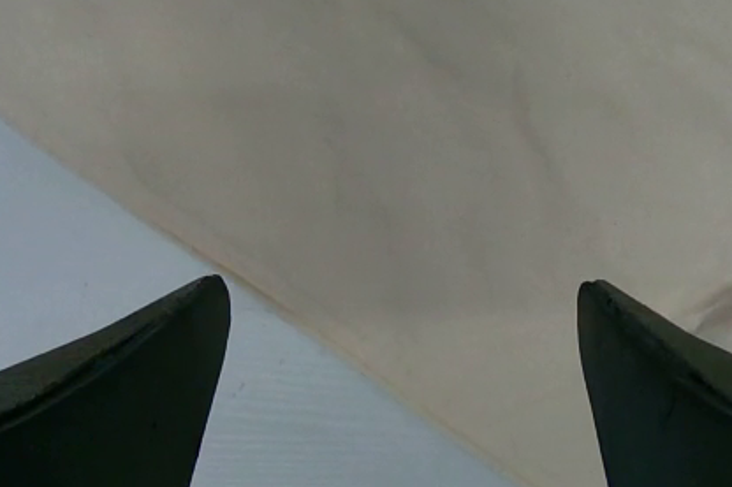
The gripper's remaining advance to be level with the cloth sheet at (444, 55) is 125 mm.
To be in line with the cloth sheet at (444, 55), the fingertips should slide 9 mm to the right.
